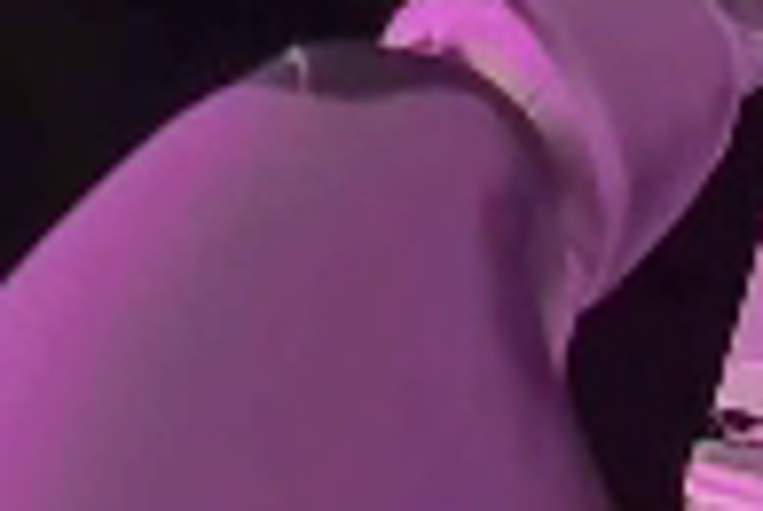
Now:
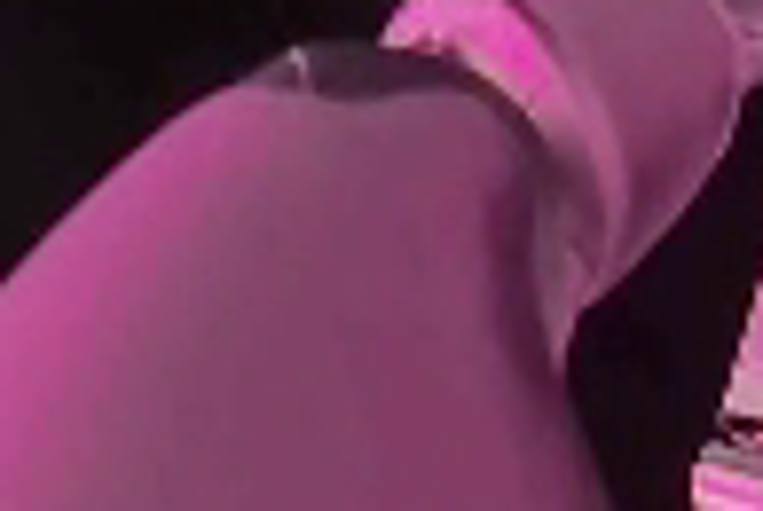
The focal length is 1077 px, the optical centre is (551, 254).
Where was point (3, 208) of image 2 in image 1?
[58, 185]
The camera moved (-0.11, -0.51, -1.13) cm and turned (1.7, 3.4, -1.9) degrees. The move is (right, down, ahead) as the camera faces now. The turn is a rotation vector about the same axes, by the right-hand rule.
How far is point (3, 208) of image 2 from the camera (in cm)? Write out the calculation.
Same point in image 1: (58, 185)
Lens distortion: too large to triangulate
Estimated depth ≈ 68.3 cm
